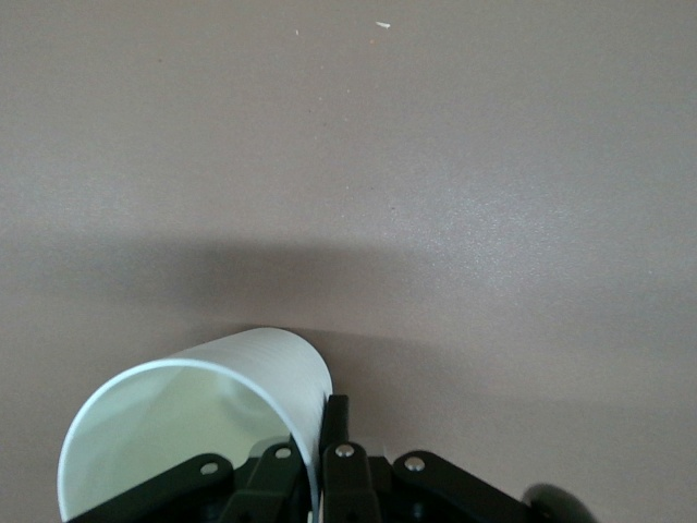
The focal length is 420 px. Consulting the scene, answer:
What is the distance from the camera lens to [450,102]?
7.49 inches

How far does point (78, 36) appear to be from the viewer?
19.6cm

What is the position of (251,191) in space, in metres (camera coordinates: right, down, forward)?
(-0.046, -0.033, 0.195)

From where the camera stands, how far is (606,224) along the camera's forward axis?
7.42 inches

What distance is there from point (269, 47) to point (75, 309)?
0.153 metres

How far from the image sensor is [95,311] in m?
0.198

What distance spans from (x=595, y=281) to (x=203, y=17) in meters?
0.217

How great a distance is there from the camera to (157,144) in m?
0.196

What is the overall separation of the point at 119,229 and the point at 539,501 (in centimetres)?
22.8

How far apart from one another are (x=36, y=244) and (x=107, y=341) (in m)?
0.057

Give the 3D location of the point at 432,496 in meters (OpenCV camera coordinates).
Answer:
(0.019, 0.054, 0.097)

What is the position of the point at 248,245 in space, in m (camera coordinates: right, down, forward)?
(-0.047, -0.008, 0.195)

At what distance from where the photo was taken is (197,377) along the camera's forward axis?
190 millimetres

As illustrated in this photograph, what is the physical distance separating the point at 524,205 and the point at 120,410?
0.595 ft

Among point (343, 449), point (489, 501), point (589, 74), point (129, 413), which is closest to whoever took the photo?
point (489, 501)

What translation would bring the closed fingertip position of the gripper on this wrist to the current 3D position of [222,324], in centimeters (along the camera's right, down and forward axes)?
(-4.9, -3.1, 3.2)

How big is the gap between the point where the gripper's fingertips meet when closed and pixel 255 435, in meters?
0.056

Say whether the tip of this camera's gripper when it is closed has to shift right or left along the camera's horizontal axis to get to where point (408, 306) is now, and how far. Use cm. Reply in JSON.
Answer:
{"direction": "right", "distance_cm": 3.7}

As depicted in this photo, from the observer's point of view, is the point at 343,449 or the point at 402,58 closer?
the point at 343,449

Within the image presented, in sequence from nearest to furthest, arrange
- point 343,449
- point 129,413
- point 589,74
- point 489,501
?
point 489,501 → point 343,449 → point 129,413 → point 589,74

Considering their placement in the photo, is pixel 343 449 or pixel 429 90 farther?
pixel 429 90

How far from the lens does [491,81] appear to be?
189 mm

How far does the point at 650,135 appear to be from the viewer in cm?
18.7

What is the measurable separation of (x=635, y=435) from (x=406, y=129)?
0.569 ft

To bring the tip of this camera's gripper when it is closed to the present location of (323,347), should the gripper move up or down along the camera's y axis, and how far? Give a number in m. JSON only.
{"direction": "up", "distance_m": 0.021}

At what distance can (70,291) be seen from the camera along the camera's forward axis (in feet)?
0.652

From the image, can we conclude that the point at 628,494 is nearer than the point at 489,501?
No
